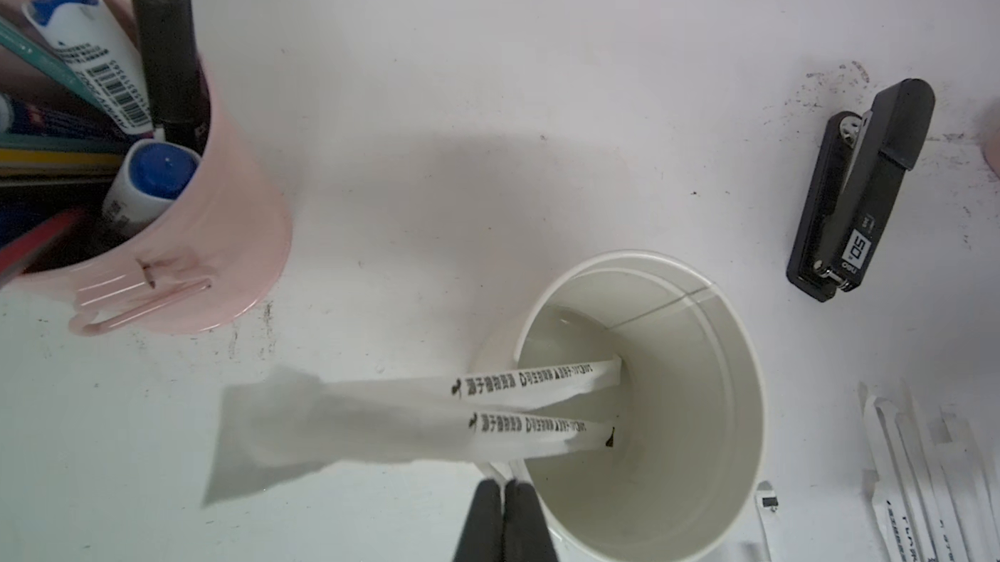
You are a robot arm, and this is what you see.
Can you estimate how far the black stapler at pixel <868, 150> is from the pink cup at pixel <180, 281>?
38.8 centimetres
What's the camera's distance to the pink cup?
16.6 centimetres
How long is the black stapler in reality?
14.8 centimetres
